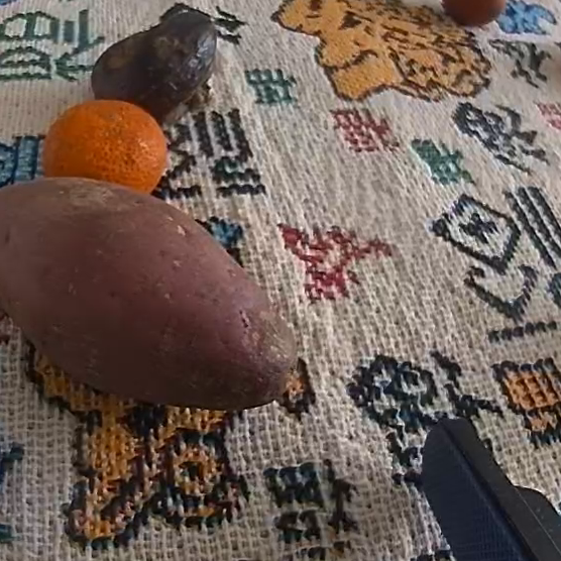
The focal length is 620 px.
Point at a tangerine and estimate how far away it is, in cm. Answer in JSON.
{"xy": [105, 136], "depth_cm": 15.0}
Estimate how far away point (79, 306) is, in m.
0.11
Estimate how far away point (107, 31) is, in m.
0.23
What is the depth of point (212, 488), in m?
0.12
